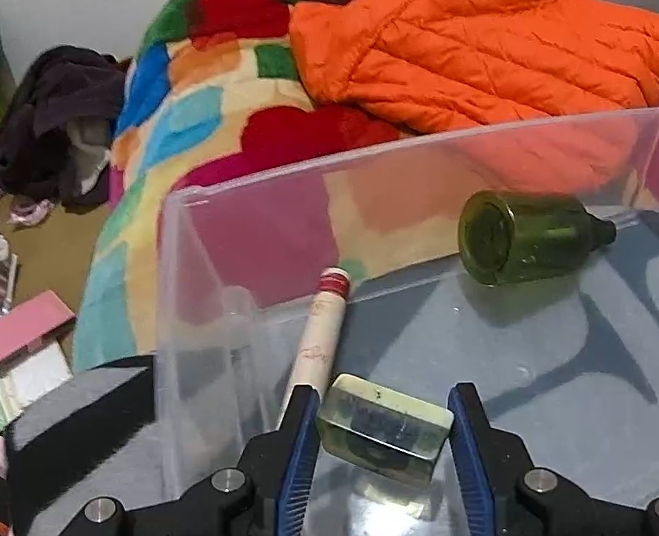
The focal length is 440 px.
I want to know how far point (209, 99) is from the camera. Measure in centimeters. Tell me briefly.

Seen from the camera, point (209, 99) lies at a depth of 51.7cm.

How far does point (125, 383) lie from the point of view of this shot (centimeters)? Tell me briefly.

The camera sees point (125, 383) at a depth of 20.1cm.

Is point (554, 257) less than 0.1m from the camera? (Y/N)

N

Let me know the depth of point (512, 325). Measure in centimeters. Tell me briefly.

Point (512, 325) is at a depth of 19.0cm.

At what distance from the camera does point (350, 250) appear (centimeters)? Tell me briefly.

The depth of point (350, 250) is 20.1cm.

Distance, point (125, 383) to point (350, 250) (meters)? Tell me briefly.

A string stretched from point (125, 383) to point (350, 250) would measure 0.132m.

